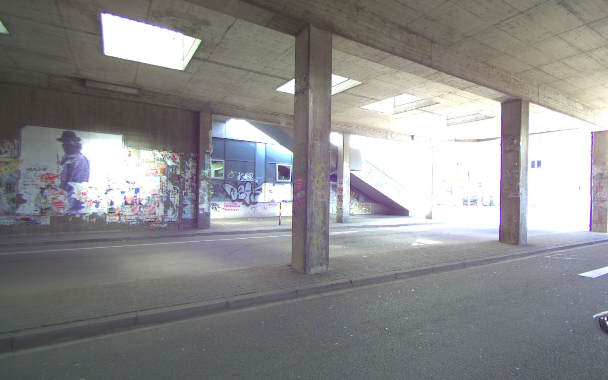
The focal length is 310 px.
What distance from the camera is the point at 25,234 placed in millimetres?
9385

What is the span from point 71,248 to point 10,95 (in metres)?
5.42

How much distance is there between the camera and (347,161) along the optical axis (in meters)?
16.1

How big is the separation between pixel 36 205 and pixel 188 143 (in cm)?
508

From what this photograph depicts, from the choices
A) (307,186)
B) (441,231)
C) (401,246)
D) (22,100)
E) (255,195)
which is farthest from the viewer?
(255,195)

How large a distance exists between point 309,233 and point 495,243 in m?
6.21

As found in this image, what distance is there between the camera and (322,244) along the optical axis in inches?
343

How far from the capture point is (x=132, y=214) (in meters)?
11.2

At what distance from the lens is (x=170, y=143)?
11845 mm

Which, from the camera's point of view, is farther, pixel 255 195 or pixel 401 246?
pixel 255 195

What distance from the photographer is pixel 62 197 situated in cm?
1016

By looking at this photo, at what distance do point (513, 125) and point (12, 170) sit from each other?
15018 mm

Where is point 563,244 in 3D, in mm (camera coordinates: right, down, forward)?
(7582, 1475, 9203)

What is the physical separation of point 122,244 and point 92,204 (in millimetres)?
3290

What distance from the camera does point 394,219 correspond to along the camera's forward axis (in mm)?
17254

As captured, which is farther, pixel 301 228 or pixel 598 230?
pixel 598 230

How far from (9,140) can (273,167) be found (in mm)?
10951

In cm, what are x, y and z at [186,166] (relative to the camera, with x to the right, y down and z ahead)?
(-470, -97, 1217)

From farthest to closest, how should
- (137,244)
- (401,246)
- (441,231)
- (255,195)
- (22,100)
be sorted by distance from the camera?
1. (255,195)
2. (441,231)
3. (22,100)
4. (137,244)
5. (401,246)

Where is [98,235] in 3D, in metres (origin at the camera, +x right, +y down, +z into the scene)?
(-6.40, 1.29, 9.61)

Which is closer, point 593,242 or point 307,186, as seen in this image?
point 307,186

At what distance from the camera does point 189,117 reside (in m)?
12.2

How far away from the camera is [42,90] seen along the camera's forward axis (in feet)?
32.5
